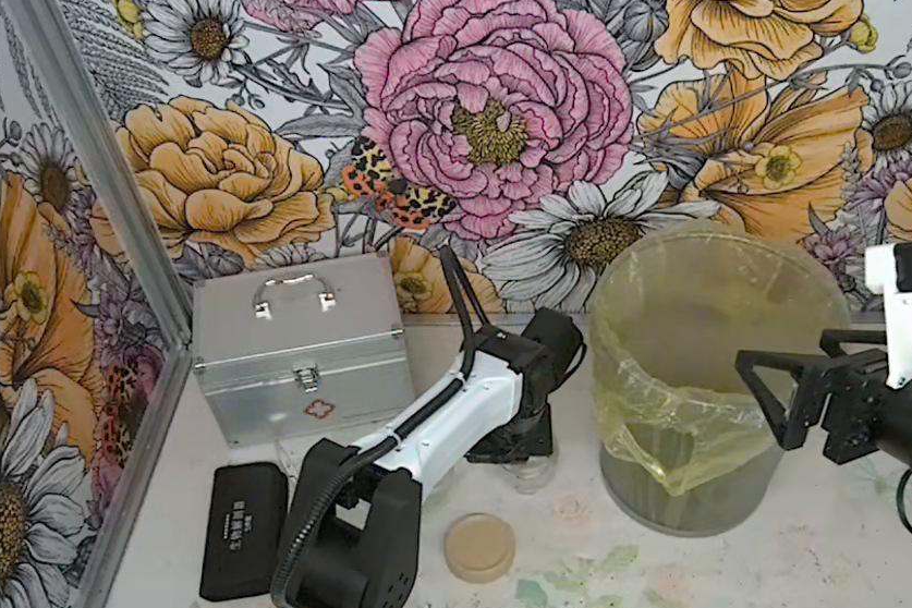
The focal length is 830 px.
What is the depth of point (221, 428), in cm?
105.9
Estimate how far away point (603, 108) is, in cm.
101.7
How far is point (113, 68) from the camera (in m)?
0.971
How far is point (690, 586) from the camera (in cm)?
96.7
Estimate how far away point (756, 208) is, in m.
1.130
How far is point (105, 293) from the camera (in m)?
1.073
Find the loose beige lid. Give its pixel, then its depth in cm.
(478, 548), 98.7 cm
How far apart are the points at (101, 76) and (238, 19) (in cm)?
19.2
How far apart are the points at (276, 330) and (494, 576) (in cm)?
40.2
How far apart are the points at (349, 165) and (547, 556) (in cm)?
55.9
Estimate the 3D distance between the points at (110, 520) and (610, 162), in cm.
79.7
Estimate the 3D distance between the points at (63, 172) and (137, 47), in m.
0.173
